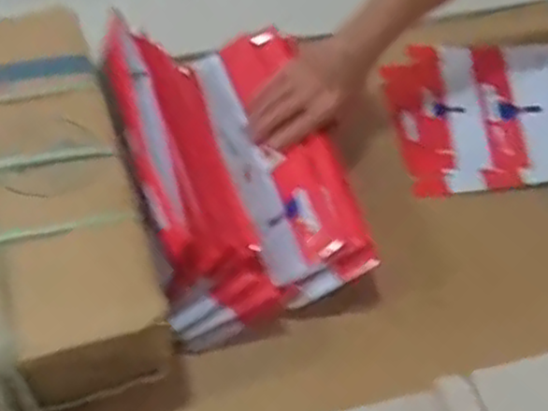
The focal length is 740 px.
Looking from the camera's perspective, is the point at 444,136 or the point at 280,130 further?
the point at 444,136

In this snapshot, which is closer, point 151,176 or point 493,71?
point 151,176

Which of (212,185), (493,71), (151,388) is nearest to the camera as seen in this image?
(151,388)

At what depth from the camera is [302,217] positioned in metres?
0.741

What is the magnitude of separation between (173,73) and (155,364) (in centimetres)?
36.5

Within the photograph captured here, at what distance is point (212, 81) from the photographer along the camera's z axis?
0.883 metres

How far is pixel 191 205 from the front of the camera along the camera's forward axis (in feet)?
2.250

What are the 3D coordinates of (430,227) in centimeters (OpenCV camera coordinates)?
(18.7, 2.6, 87.5)

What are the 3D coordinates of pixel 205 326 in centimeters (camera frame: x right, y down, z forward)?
(-6.6, 11.7, 70.9)

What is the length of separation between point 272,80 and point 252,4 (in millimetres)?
317

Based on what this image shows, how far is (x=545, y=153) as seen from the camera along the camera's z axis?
0.889 meters

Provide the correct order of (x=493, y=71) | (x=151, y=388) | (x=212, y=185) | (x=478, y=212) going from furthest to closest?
(x=493, y=71)
(x=478, y=212)
(x=212, y=185)
(x=151, y=388)

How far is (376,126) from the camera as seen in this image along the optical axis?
0.919m

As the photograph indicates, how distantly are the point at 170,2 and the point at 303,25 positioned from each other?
20.0 centimetres

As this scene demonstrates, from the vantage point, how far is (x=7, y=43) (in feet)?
2.607

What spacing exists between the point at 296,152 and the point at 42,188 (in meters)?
0.267

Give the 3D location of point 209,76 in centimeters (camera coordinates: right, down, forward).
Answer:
(-7.8, -15.4, 88.8)

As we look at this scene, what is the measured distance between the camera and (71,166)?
67.5cm

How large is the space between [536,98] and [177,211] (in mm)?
533

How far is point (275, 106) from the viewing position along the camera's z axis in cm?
81.8

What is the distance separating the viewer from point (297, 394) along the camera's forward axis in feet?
2.570

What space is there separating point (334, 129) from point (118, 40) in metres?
0.268

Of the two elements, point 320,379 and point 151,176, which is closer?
point 151,176
